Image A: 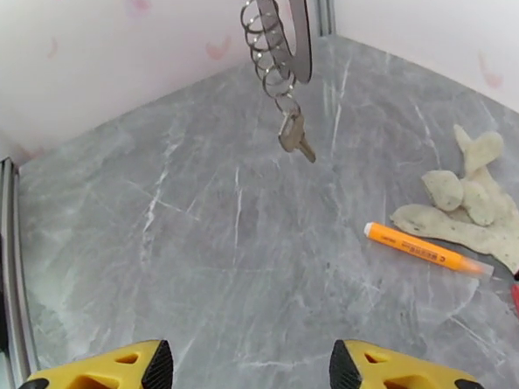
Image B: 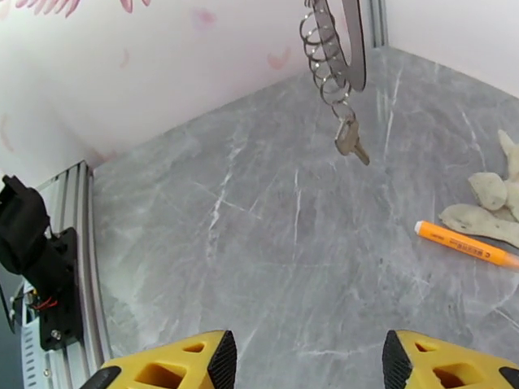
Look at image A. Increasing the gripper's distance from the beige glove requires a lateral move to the left.
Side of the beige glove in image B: right.
